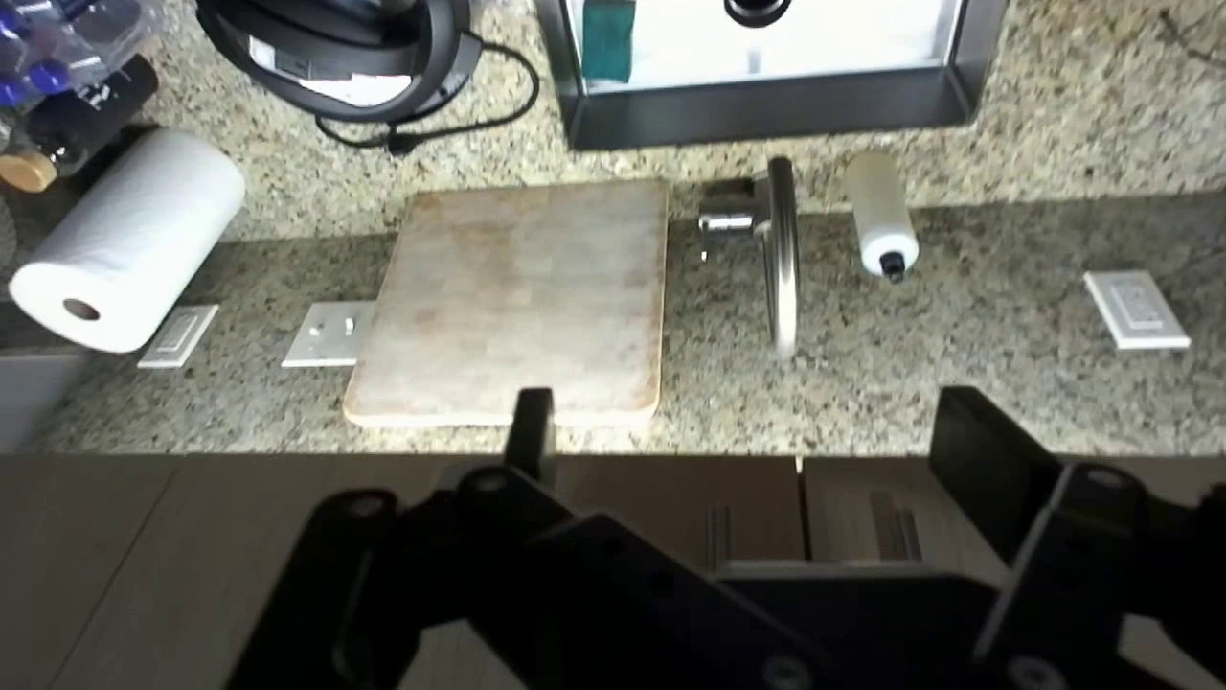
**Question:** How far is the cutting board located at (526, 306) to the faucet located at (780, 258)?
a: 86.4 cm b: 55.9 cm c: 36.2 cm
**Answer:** c

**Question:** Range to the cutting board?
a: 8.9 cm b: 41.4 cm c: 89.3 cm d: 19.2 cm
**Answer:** c

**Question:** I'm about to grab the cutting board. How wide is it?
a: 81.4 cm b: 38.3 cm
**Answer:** b

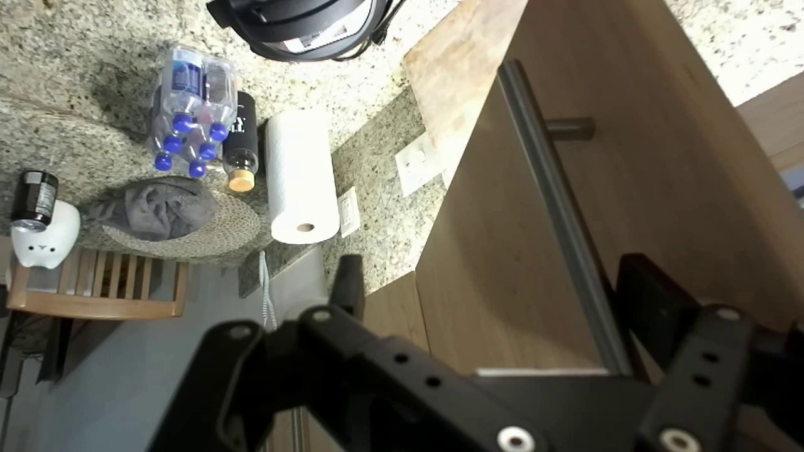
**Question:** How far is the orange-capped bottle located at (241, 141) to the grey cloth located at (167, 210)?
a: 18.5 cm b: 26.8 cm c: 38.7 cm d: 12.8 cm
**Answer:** b

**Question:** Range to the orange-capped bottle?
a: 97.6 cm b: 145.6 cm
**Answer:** a

